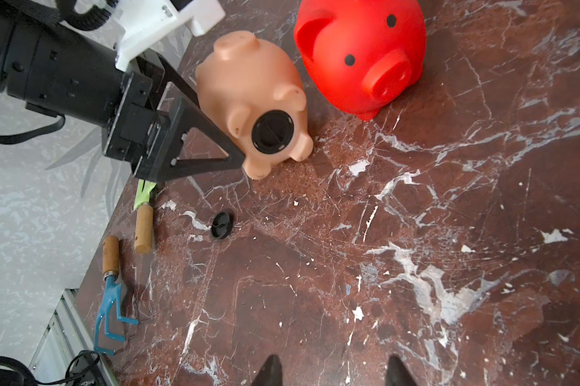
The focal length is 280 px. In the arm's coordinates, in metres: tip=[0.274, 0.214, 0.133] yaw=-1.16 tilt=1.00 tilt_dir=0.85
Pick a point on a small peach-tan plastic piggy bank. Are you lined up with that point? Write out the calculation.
Small peach-tan plastic piggy bank: at (251, 85)
Spot straight below the gripper: (433, 352)
Gap right in the picture ≈ -0.109 m
Gap up in the picture ≈ 0.202 m
Picture right, in the arm's axes = (cos(yaw), sin(yaw)) = (cos(-1.16), sin(-1.16)) = (0.399, -0.917)
Picture up, in the arm's axes = (-sin(yaw), cos(yaw)) = (0.917, 0.399)
Move = gap right × picture right + gap up × picture up = -0.109 × (0.399, -0.917) + 0.202 × (0.917, 0.399) = (0.142, 0.181) m
Target = tip + move = (0.274, 0.214) + (0.142, 0.181) = (0.416, 0.395) m
Length of the move = √(0.142² + 0.181²) = 0.230 m
Lined up (within 0.02 m)? 0.230 ≥ 0.02, so no
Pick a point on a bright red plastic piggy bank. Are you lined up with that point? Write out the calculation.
Bright red plastic piggy bank: at (361, 37)
Spot straight below the gripper: (433, 352)
Gap right in the picture ≈ 0.000 m
Gap up in the picture ≈ 0.190 m
Picture right, in the arm's axes = (cos(yaw), sin(yaw)) = (cos(-1.16), sin(-1.16)) = (0.399, -0.917)
Picture up, in the arm's axes = (-sin(yaw), cos(yaw)) = (0.917, 0.399)
Move = gap right × picture right + gap up × picture up = 0.000 × (0.399, -0.917) + 0.190 × (0.917, 0.399) = (0.174, 0.076) m
Target = tip + move = (0.274, 0.214) + (0.174, 0.076) = (0.448, 0.290) m
Length of the move = √(0.174² + 0.076²) = 0.190 m
Lined up (within 0.02 m)? 0.190 ≥ 0.02, so no
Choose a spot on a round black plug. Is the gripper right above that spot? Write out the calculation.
Round black plug: at (271, 131)
Spot straight below the gripper: (433, 352)
Gap right in the picture ≈ -0.118 m
Gap up in the picture ≈ 0.183 m
Picture right, in the arm's axes = (cos(yaw), sin(yaw)) = (cos(-1.16), sin(-1.16)) = (0.399, -0.917)
Picture up, in the arm's axes = (-sin(yaw), cos(yaw)) = (0.917, 0.399)
Move = gap right × picture right + gap up × picture up = -0.118 × (0.399, -0.917) + 0.183 × (0.917, 0.399) = (0.121, 0.181) m
Target = tip + move = (0.274, 0.214) + (0.121, 0.181) = (0.395, 0.395) m
Length of the move = √(0.121² + 0.181²) = 0.218 m
Lined up (within 0.02 m)? 0.218 ≥ 0.02, so no
